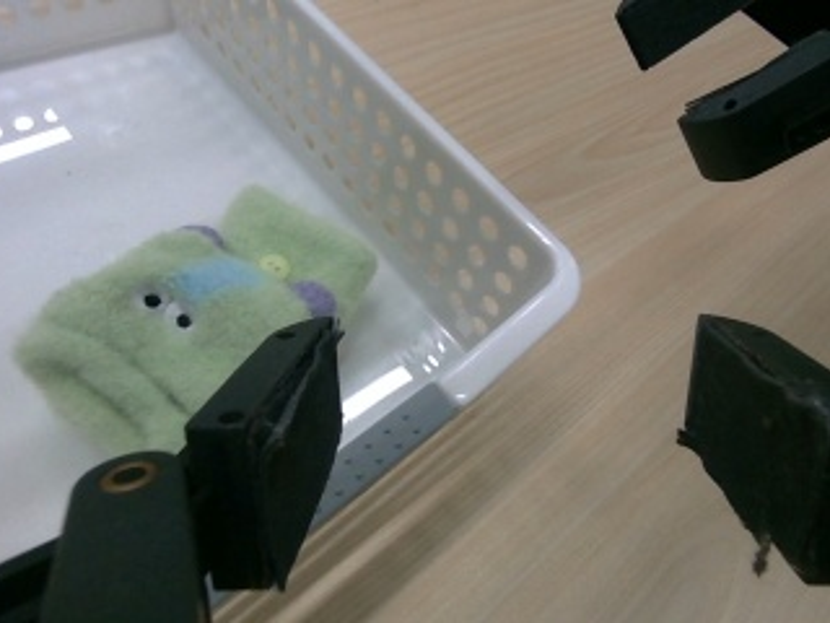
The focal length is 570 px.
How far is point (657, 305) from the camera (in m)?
0.292
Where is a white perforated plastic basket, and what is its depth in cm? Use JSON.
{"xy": [115, 110], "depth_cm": 27.4}
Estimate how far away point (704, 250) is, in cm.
32.0
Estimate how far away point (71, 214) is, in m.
0.241
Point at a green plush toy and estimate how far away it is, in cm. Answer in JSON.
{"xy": [141, 336], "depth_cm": 17.3}
